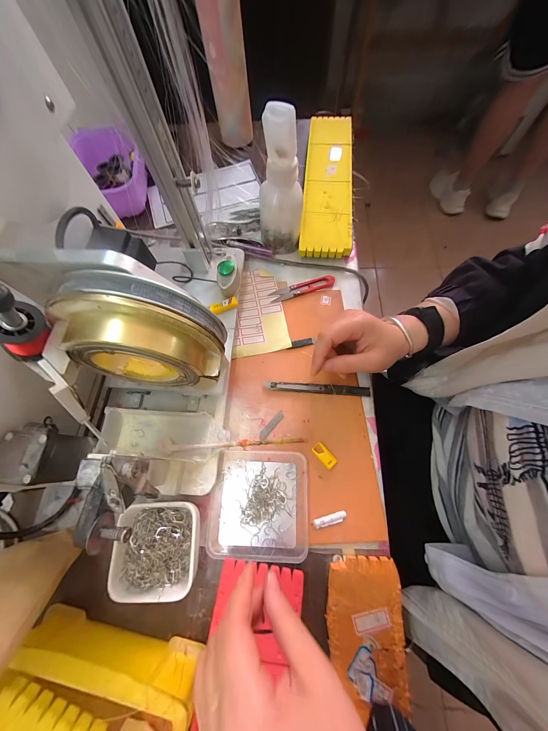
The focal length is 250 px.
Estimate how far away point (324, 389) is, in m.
0.32
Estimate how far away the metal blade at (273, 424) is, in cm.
31.2
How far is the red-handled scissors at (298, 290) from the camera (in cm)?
37.8
